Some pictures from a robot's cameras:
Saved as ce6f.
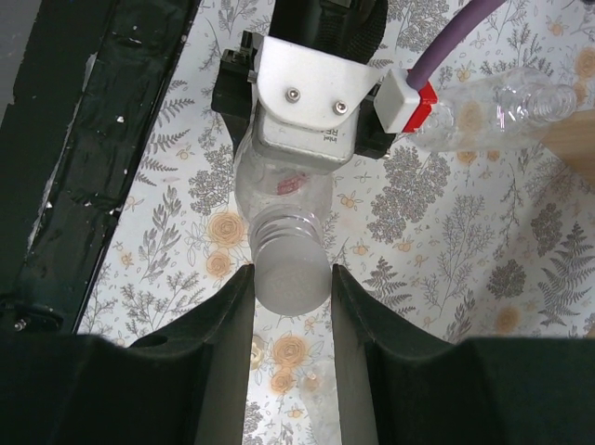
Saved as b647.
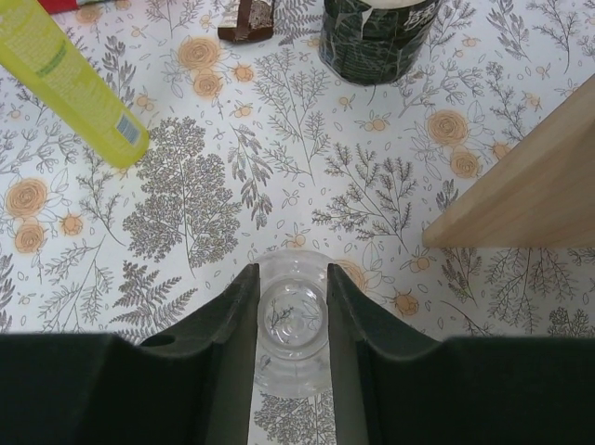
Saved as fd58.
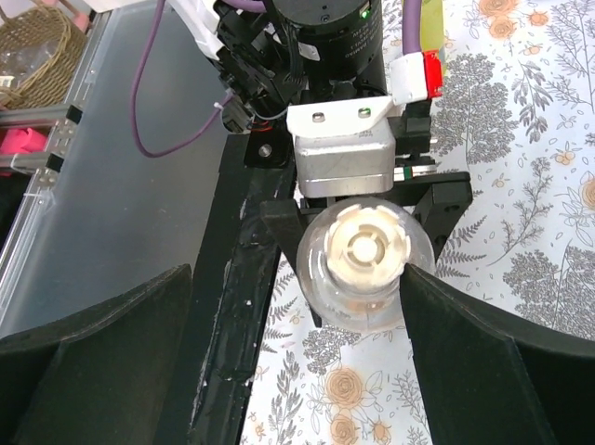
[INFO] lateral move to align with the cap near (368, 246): 2.7 centimeters right.
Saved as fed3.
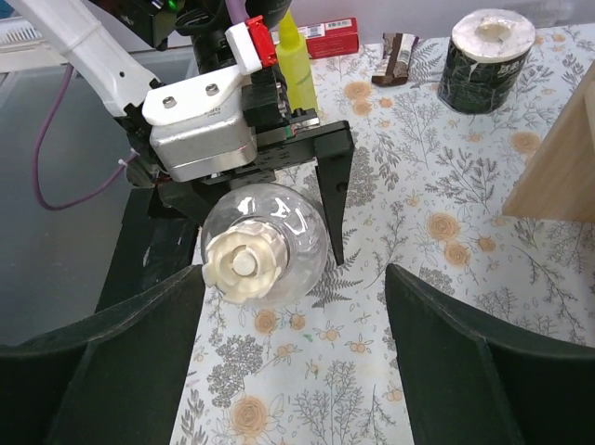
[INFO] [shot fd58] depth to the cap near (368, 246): 13.3 centimeters.
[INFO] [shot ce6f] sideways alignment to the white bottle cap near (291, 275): 0.1 centimeters left.
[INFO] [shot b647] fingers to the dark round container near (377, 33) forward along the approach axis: 23.3 centimeters.
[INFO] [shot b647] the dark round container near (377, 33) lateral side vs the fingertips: Right.
